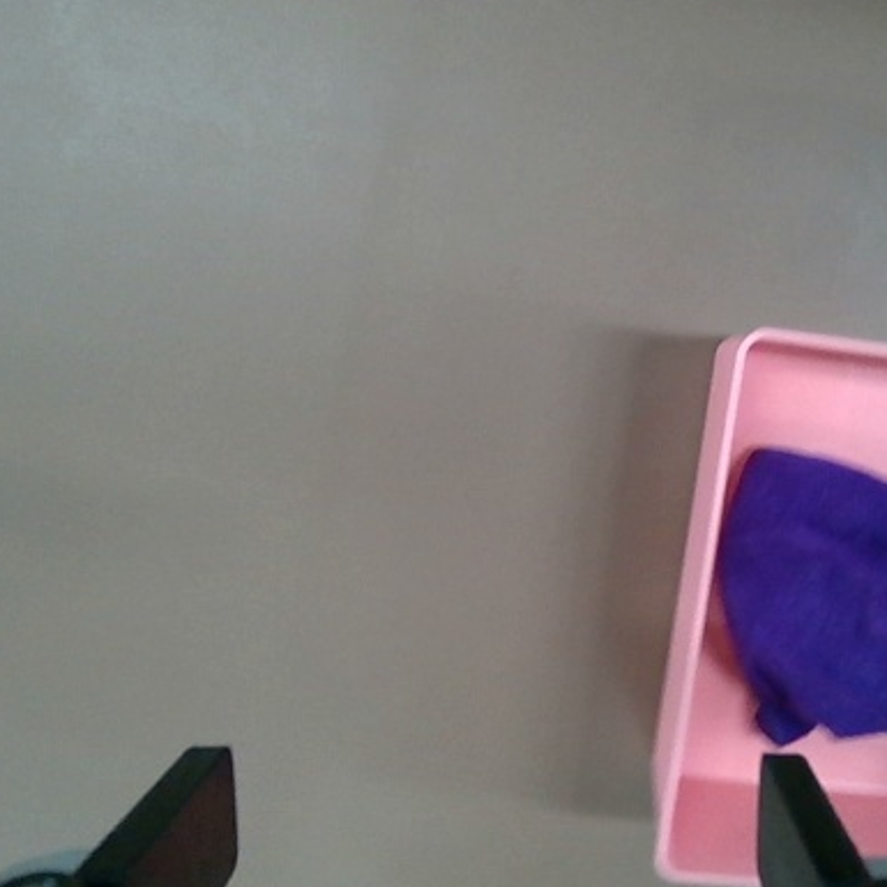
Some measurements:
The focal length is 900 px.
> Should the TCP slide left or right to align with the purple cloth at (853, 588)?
Right.
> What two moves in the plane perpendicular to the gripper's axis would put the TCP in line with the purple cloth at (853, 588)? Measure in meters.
Right: 0.197 m, then down: 0.075 m.
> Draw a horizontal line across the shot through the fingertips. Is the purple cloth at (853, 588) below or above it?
Above.
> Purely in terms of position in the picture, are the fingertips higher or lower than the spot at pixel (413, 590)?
Lower.
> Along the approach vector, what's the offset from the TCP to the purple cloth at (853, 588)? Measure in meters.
~0.391 m.
